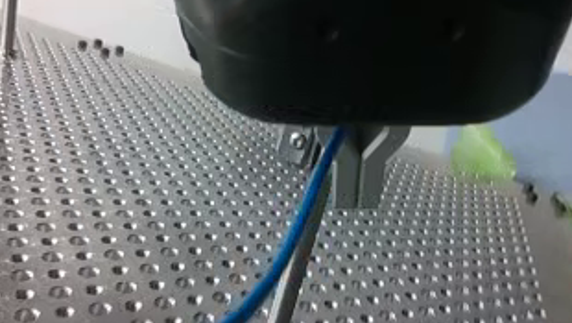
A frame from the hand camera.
1. quick check: the spot at x=515, y=58 or the spot at x=144, y=301 closer to cam? Tell me briefly.
the spot at x=515, y=58
2. Depth to the spot at x=390, y=24, please. Measure in inches. Tell me briefly.
I'd estimate 3.2 in.
3. depth of the spot at x=52, y=111
Measure in inches. Tell me briefly.
That's 17.8 in.
4. What's the z-distance of the spot at x=375, y=74 from the camera (inches)? Tell me briefly.
3.4 in from the camera.
